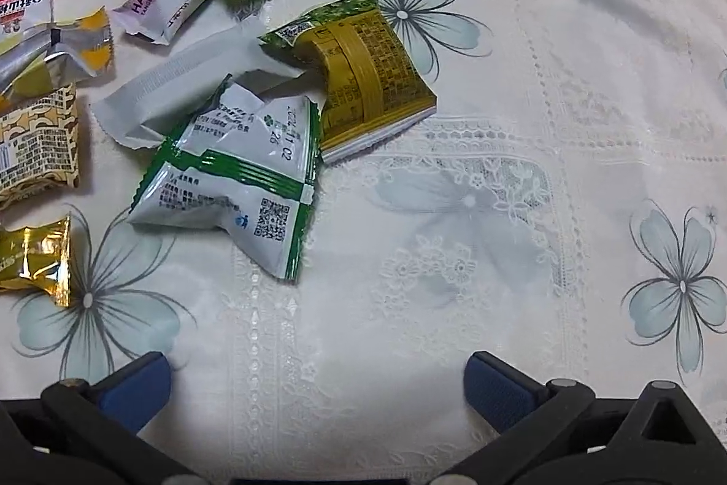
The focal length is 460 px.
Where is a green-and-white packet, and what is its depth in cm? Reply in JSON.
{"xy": [237, 168], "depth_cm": 14.2}
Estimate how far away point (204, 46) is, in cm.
16.4
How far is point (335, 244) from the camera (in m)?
0.165
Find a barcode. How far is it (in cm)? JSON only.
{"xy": [2, 157], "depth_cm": 15.3}
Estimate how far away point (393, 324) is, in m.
0.158
